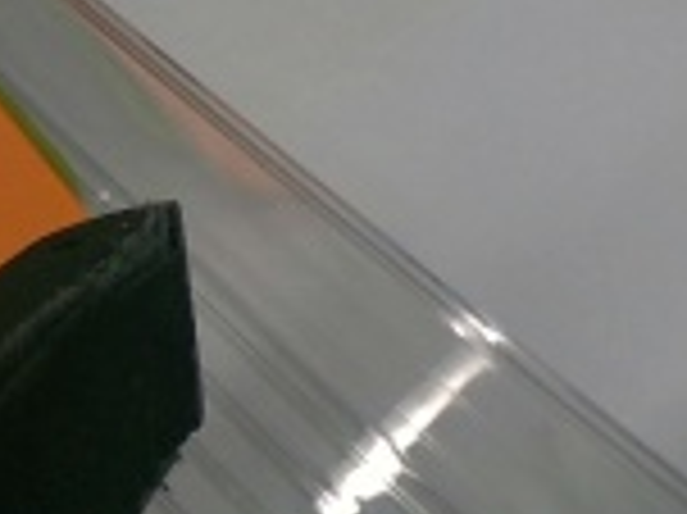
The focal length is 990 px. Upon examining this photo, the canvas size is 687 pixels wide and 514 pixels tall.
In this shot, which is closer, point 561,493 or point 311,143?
point 561,493

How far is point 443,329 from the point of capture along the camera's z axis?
209 millimetres

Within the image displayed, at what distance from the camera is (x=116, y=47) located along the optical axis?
0.27 metres

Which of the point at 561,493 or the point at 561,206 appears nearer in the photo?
the point at 561,493

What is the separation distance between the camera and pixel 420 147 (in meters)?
0.24

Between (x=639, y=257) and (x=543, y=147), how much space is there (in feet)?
0.12

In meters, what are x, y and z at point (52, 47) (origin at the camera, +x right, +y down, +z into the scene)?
(-0.072, -0.054, 0.271)

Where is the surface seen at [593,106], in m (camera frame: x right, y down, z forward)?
(0.062, -0.037, 0.239)

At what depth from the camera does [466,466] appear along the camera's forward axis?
0.629 feet

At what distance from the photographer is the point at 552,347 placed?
203 mm

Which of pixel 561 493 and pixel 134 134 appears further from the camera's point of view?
pixel 134 134

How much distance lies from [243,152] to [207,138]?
0.01 m

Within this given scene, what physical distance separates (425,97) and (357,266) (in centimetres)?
5.2

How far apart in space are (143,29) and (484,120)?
0.312 feet

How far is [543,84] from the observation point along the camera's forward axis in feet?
0.81

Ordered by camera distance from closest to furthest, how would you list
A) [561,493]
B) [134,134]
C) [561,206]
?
1. [561,493]
2. [561,206]
3. [134,134]

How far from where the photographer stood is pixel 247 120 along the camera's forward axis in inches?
9.79

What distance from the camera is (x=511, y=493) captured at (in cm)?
18.7

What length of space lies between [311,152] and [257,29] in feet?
0.15

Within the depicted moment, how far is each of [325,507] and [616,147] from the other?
0.11 metres

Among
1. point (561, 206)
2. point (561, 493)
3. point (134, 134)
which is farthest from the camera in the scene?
point (134, 134)

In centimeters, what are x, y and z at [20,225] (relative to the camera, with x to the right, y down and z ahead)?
(-5.8, -0.7, 20.1)

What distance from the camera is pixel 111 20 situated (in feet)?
0.90
